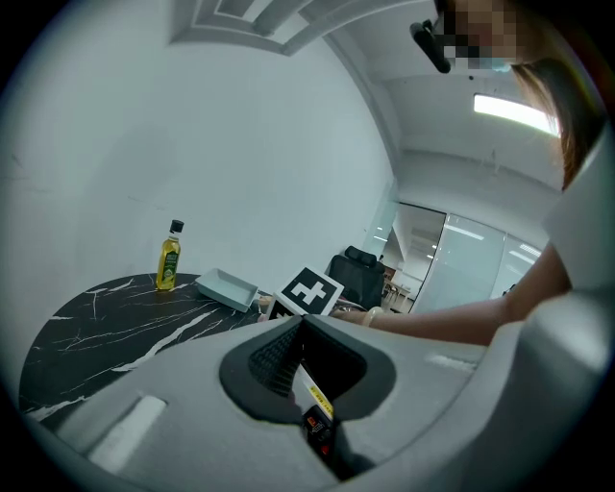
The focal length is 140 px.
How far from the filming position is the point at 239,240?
77.2 cm

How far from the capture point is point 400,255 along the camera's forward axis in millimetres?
4241

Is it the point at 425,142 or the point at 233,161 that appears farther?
the point at 425,142

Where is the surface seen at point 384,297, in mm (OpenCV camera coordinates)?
(2811, 1868, 4537)

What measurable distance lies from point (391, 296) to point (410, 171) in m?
3.952

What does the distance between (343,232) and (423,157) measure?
270.7cm

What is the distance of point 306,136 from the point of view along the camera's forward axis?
81.4 centimetres

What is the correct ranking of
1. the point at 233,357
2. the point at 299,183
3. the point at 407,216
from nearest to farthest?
the point at 233,357 → the point at 299,183 → the point at 407,216

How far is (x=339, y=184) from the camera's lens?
3.887 ft

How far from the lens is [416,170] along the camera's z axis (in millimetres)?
2280

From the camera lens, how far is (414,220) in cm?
316.7

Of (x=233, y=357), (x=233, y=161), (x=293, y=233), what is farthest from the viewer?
(x=293, y=233)

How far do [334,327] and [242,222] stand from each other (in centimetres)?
77.4

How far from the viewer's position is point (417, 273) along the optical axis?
3.763 m

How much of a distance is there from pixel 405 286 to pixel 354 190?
14.145 ft

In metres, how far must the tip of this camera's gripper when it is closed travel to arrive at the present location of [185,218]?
0.730

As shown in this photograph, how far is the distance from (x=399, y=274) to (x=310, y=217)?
4.573 meters

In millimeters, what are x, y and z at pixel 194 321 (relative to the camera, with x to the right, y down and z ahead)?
(-280, 197, 292)

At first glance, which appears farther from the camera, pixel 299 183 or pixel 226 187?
pixel 299 183

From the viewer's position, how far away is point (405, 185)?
7.830 feet

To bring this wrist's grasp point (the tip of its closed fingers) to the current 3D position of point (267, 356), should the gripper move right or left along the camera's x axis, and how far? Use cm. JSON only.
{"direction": "left", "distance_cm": 2.8}

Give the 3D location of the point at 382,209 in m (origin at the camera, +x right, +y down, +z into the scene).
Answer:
(1.201, -0.540, 2.034)

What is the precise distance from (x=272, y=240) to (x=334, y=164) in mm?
777

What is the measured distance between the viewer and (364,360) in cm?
5.3

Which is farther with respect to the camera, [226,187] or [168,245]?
[226,187]

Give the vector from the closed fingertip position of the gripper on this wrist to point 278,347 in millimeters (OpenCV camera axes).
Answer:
(-23, 7, -36)

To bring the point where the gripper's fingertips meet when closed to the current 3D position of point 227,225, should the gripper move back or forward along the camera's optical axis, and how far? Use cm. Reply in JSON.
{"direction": "forward", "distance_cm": 59.0}
